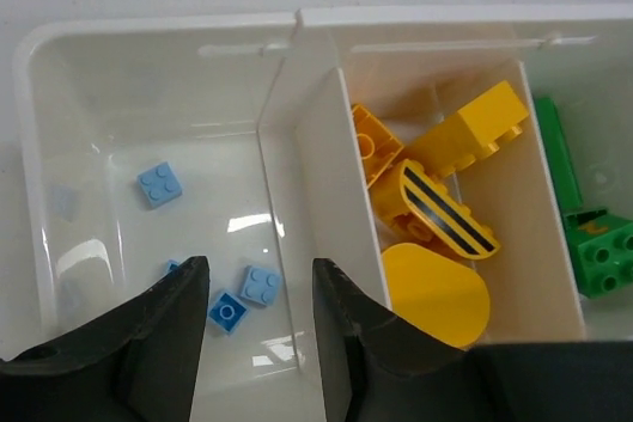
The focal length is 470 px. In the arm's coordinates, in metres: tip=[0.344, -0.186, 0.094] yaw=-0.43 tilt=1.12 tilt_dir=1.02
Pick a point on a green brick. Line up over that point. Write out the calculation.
Green brick: at (608, 257)
Going straight down, the gripper lands at: (233, 286)
Gap right in the picture: about 0.178 m
Gap up in the picture: about 0.012 m
Picture right, in the arm's axes = (cos(yaw), sin(yaw)) = (cos(-0.43), sin(-0.43)) = (0.909, -0.417)
Picture up, in the arm's axes = (-sin(yaw), cos(yaw)) = (0.417, 0.909)
Move = gap right * picture right + gap up * picture up = 0.178 * (0.909, -0.417) + 0.012 * (0.417, 0.909) = (0.167, -0.063) m
New position = tip + move = (0.344, -0.186) + (0.167, -0.063) = (0.511, -0.249) m
Distance to move = sqrt(0.167^2 + (-0.063)^2) = 0.178 m
Lined up before the move (within 0.02 m)? 0.178 >= 0.02, so no
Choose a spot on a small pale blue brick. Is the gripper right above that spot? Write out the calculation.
Small pale blue brick: at (160, 187)
Going straight down, the gripper lands at: (233, 286)
Gap right in the picture: about -0.035 m
Gap up in the picture: about 0.045 m
Picture right, in the arm's axes = (cos(yaw), sin(yaw)) = (cos(-0.43), sin(-0.43)) = (0.909, -0.417)
Picture up, in the arm's axes = (-sin(yaw), cos(yaw)) = (0.417, 0.909)
Move = gap right * picture right + gap up * picture up = -0.035 * (0.909, -0.417) + 0.045 * (0.417, 0.909) = (-0.013, 0.055) m
New position = tip + move = (0.344, -0.186) + (-0.013, 0.055) = (0.331, -0.131) m
Distance to move = sqrt((-0.013)^2 + 0.055^2) = 0.057 m
Lined up (within 0.02 m)? 0.057 >= 0.02, so no
